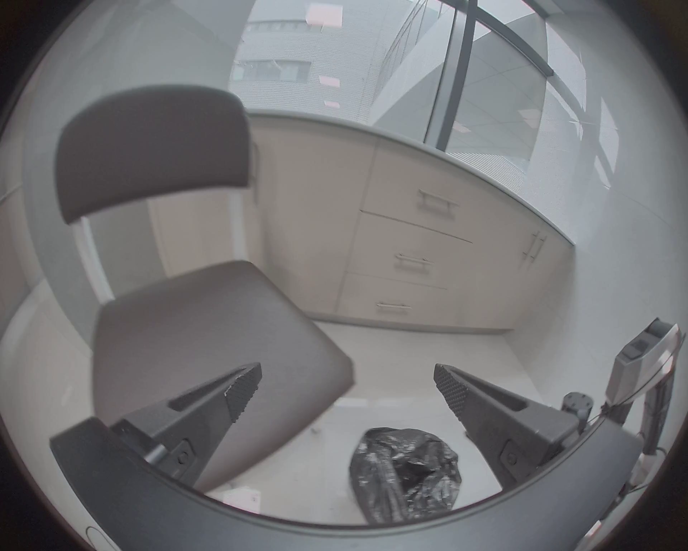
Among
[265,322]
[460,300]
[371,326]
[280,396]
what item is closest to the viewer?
[280,396]

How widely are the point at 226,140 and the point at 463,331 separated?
1351mm

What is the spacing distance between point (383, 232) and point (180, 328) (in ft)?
1.878

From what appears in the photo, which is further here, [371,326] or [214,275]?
[371,326]

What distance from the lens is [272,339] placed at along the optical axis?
9.77 inches

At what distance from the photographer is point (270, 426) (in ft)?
0.509

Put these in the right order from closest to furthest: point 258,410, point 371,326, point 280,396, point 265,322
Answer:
point 258,410
point 280,396
point 265,322
point 371,326

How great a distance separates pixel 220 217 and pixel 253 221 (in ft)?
0.405

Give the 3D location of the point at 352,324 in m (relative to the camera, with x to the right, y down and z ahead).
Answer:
(0.045, 0.241, 0.918)

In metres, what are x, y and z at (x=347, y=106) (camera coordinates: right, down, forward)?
(0.020, -0.875, 0.742)

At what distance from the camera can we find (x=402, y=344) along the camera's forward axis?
87.0 centimetres

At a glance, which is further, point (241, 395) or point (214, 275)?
point (214, 275)

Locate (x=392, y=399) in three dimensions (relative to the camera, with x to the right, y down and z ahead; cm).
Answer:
(18.8, 47.1, 62.1)

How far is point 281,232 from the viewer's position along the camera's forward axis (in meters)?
0.579

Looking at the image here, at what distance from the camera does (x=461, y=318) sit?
2.767 feet

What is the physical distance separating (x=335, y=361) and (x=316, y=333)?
0.059m

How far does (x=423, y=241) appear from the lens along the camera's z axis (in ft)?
1.993

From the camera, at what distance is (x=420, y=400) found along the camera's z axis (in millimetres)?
631

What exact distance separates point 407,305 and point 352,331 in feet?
0.954

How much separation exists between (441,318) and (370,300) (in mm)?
387

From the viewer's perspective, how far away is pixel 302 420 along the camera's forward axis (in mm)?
175

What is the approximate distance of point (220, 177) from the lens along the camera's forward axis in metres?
0.287

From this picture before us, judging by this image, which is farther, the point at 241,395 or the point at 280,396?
the point at 280,396
